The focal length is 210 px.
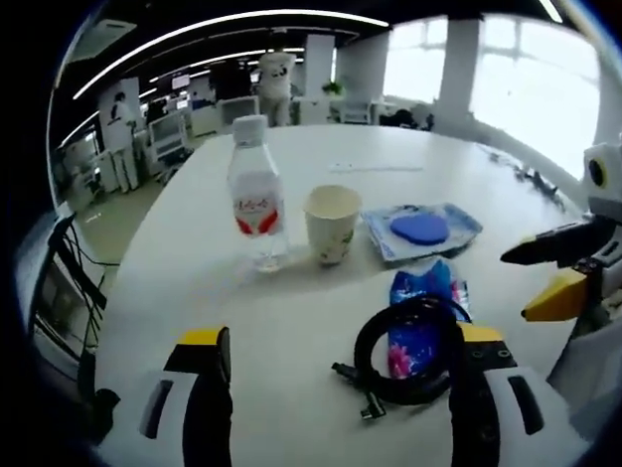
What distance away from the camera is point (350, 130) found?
856 mm

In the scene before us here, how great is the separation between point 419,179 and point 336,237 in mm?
376

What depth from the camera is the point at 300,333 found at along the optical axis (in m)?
0.195

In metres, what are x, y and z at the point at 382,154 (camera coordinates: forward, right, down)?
(0.604, 0.218, -0.250)

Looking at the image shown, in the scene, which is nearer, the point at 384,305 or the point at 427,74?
the point at 384,305

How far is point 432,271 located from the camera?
205 millimetres

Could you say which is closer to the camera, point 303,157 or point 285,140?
point 303,157

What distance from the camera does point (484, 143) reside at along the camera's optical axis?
5.602 ft

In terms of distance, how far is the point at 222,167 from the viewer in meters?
0.542

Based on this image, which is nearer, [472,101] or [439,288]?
[439,288]

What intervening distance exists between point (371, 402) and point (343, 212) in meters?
0.206

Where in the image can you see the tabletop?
(194, 292)

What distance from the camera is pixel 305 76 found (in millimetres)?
4180

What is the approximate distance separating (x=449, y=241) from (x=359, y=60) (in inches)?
212.27

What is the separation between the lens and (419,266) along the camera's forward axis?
0.254 metres

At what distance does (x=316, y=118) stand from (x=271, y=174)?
3147 mm

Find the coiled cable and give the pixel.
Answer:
[407, 349]

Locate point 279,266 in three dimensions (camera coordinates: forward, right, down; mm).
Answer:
(261, -40, 41)

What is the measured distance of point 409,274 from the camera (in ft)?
0.745
